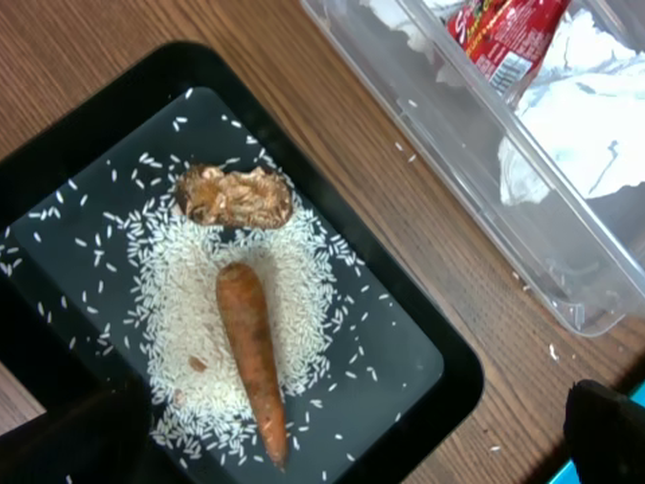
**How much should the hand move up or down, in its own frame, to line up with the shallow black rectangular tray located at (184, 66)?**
5.3 centimeters up.

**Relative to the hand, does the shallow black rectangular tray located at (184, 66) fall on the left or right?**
Left.

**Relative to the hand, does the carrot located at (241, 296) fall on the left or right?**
Left.

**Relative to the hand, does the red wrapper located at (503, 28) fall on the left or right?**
Right.

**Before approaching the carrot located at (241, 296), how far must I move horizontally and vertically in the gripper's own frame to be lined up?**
6.5 centimeters left, 6.0 centimeters down.

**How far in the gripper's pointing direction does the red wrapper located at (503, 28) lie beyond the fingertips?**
24.4 centimeters.

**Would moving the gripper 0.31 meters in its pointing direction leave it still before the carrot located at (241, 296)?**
No.

